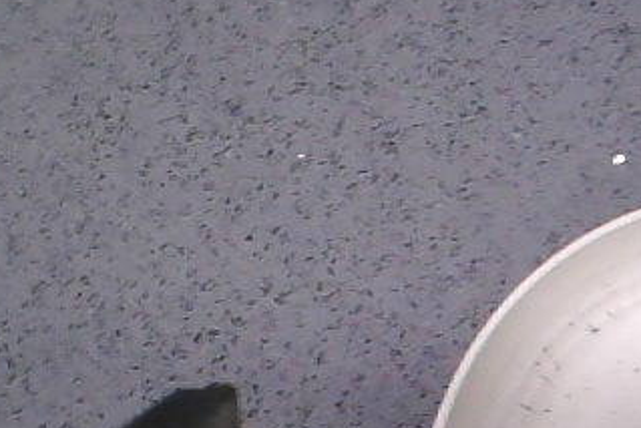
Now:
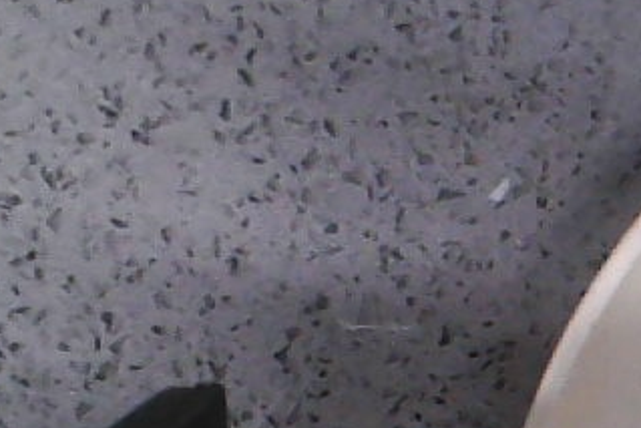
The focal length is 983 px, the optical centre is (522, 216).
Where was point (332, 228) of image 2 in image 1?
[368, 338]
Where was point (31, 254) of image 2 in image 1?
[224, 355]
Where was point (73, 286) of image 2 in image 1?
[242, 369]
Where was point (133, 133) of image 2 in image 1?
[277, 297]
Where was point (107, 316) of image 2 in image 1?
[257, 383]
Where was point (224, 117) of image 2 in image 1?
[320, 288]
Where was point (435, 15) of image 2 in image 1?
[424, 238]
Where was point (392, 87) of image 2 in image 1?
[402, 271]
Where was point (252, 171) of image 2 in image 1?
[331, 313]
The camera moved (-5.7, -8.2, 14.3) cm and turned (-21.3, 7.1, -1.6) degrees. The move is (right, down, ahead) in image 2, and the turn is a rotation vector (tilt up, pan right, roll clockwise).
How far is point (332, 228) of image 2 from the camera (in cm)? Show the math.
In image 1: (368, 338)
Lens distortion: small
Without the rotation = (368, 338) rotated by (21.3, -7.1, 1.6) degrees = (235, -42)
Shift in y = -42 - 228 = -270 px
Pixels from centre = -42 - 216 = -258 px
Depth = (focal length * move down - pixels from centre * move ahead) / shift = (983 * (-8.2) - (-258) * 14.3) / (-270) = (-8060.6 - (-3689.4)) / (-270) = -4371.2 / (-270) = 16.2 cm
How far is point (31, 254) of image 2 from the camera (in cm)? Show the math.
In image 1: (224, 355)
Lens distortion: small
Without the rotation = (224, 355) rotated by (21.3, -7.1, 1.6) degrees = (78, -29)
Shift in y = -29 - 254 = -283 px
Pixels from centre = -29 - 216 = -245 px
Depth = (focal length * move down - pixels from centre * move ahead) / shift = (983 * (-8.2) - (-245) * 14.3) / (-283) = (-8060.6 - (-3503.5)) / (-283) = -4557.1 / (-283) = 16.1 cm
